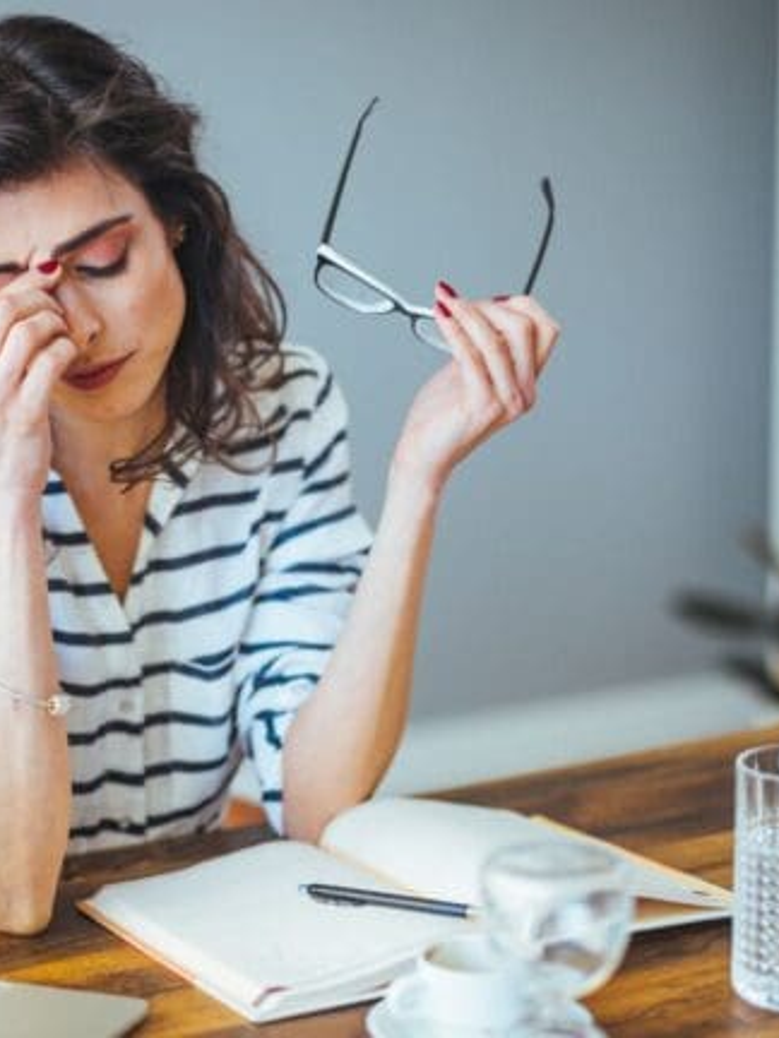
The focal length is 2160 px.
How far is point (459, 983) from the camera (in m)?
1.176
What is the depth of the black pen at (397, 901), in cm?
139.8
